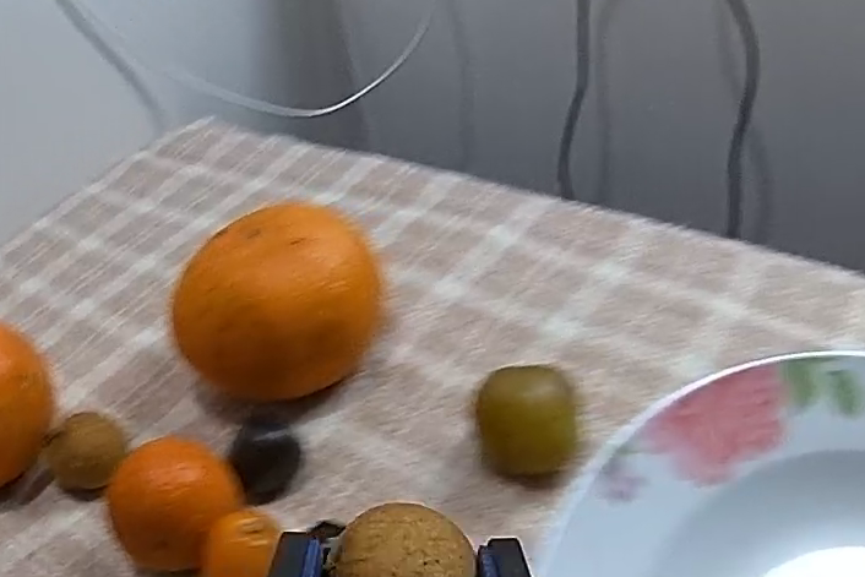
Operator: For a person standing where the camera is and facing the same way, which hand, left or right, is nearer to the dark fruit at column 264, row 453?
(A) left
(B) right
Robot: (A) left
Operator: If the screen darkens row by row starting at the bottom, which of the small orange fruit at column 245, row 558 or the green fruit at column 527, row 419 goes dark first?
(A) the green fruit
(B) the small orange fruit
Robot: (B) the small orange fruit
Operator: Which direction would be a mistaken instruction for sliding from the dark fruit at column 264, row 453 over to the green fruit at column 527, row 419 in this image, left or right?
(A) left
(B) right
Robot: (A) left
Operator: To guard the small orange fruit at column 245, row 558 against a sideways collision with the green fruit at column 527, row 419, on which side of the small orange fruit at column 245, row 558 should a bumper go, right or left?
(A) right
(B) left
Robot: (A) right
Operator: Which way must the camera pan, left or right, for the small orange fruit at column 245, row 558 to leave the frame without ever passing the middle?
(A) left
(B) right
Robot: (B) right
